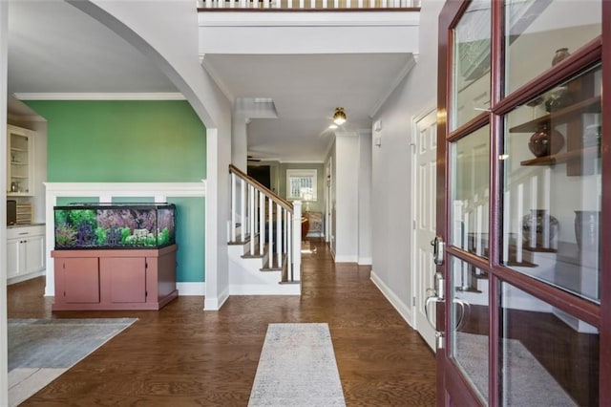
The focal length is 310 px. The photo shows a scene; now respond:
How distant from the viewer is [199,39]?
2.89 meters

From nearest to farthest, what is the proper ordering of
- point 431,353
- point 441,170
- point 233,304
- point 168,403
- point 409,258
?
point 441,170, point 168,403, point 431,353, point 409,258, point 233,304

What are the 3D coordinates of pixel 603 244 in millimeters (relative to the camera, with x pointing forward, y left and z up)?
(453, -436, -59)

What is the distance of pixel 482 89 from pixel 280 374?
2.06 m

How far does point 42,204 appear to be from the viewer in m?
5.00

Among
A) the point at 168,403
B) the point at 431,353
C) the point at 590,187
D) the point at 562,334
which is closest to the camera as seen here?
the point at 590,187

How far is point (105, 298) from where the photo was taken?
3395 millimetres

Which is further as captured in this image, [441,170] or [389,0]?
[389,0]

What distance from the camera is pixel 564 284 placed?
0.57m

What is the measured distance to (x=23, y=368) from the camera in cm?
221

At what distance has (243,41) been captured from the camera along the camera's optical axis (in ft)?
9.52

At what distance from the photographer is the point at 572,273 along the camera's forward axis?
1.88 ft

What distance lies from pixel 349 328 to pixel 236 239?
76.9 inches

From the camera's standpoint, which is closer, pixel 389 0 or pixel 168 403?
pixel 168 403

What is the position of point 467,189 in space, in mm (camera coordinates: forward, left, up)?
(1013, -528, 45)

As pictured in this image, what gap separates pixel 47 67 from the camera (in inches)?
124

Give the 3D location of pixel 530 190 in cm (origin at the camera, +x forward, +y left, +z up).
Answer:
(75, -54, 3)

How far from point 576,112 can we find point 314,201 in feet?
33.4

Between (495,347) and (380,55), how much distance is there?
280cm

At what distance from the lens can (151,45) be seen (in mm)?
2117

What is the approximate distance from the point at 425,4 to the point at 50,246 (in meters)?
4.87

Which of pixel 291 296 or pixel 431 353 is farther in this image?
pixel 291 296

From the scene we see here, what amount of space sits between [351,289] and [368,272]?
1.04 m
